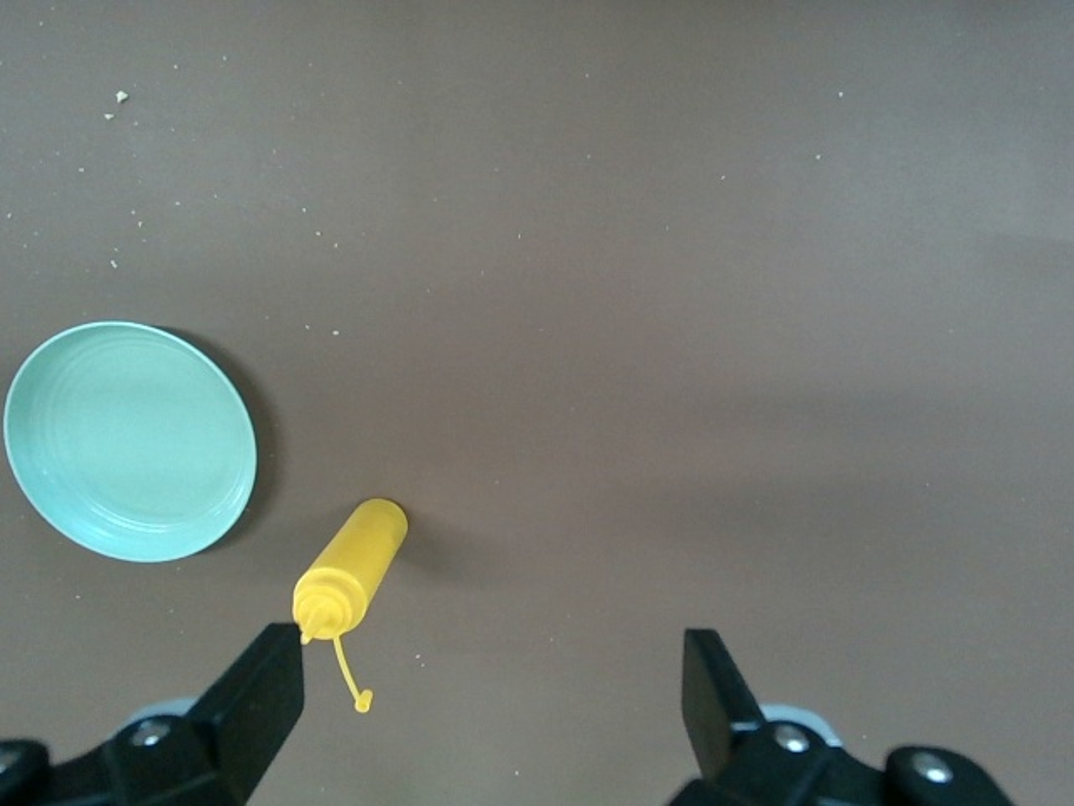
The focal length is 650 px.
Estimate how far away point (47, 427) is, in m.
0.524
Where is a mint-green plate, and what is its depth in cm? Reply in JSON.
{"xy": [128, 432], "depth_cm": 53.0}
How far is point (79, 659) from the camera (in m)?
0.582
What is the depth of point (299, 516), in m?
0.550
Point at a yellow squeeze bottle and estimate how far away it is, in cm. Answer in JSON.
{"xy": [333, 591], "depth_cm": 40.1}
